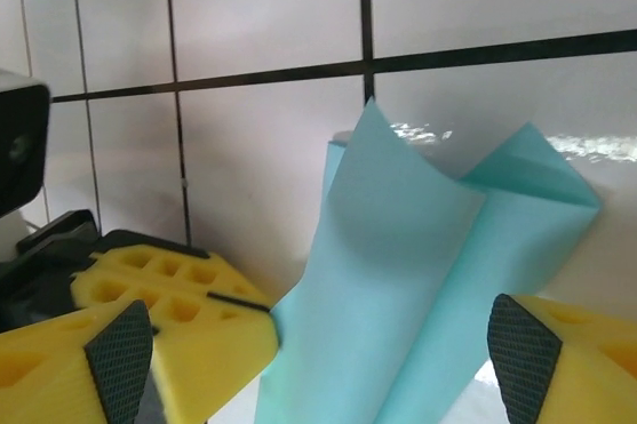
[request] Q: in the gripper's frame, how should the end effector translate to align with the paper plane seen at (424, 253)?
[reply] It needs 2.6 cm to the right and 0.1 cm up.
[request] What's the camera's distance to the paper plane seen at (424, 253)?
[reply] Approximately 11.2 cm.
